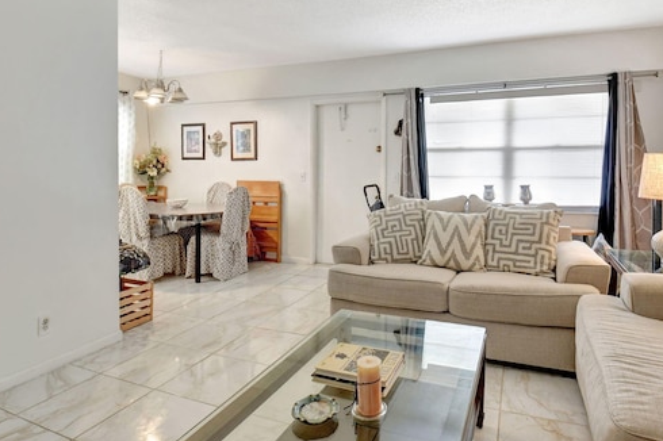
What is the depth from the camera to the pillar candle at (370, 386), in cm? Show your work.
Edge pixels: (369, 355), (369, 417)
Real size across the view ~ 20.1 cm
Size in the image = 417 - 355 = 62 px
Focal length ~ 400 px
Depth = focal length * real size / size in the image = 400 * 20.1 / 62 = 129.7 cm
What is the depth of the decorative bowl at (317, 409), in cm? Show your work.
Edge pixels: (291, 409), (338, 409)
Real size across the view ~ 15.2 cm
Size in the image = 338 - 291 = 47 px
Depth = focal length * real size / size in the image = 400 * 15.2 / 47 = 129.4 cm
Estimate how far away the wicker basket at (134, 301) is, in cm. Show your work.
Edge pixels: (126, 277), (125, 331)
Real size across the view ~ 39.9 cm
Size in the image = sqrt((126 - 125)**2 + (331 - 277)**2) = 54 px
Depth = focal length * real size / size in the image = 400 * 39.9 / 54 = 295.6 cm
